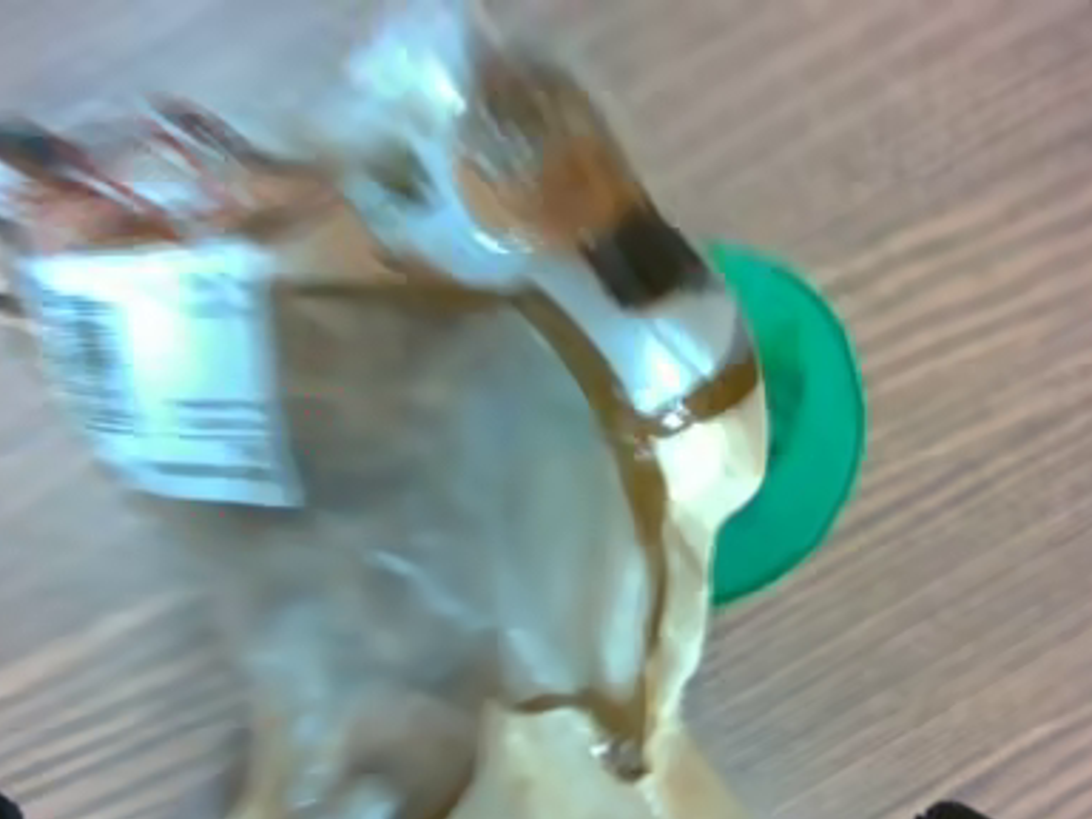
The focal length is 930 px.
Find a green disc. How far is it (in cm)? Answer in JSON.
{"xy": [806, 427], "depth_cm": 17.0}
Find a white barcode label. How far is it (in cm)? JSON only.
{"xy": [172, 371], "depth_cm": 14.9}
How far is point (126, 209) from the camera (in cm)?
14.3
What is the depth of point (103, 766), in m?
0.243
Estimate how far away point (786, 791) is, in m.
0.279
